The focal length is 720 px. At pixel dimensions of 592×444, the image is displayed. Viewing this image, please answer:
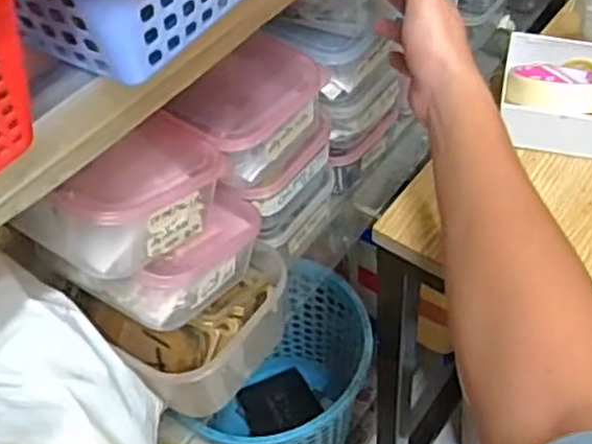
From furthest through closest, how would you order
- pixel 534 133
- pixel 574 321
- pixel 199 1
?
pixel 534 133 → pixel 574 321 → pixel 199 1

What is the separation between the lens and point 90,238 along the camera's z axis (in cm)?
54.5

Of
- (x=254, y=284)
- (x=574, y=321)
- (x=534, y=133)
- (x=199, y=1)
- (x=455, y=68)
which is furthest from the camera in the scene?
(x=254, y=284)

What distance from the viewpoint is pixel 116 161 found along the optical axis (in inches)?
22.52

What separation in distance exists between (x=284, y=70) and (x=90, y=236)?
22.0cm

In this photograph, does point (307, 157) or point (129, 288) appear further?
point (307, 157)

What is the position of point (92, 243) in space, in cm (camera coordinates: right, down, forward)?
(-14.3, 1.5, 54.8)

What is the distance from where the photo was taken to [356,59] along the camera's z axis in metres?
0.672

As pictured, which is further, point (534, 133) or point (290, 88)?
point (290, 88)

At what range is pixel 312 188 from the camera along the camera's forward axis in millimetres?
727

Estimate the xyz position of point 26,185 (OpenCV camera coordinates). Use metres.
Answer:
(-0.117, -0.017, 0.342)

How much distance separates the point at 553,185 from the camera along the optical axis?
22.19 inches

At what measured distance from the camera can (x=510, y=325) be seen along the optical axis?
0.392m

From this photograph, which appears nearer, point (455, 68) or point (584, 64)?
point (455, 68)

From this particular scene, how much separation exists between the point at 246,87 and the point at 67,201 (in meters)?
0.184

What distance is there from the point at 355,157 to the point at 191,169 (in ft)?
0.807

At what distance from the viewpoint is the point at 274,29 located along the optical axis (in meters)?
0.677

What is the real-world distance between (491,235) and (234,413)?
2.445 ft

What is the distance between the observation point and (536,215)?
0.412m

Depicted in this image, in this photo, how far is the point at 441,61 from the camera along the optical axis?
0.489m

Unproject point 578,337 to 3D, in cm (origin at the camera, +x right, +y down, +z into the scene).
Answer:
(15.1, 6.3, 37.3)

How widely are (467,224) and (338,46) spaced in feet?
0.924

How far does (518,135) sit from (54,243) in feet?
1.203
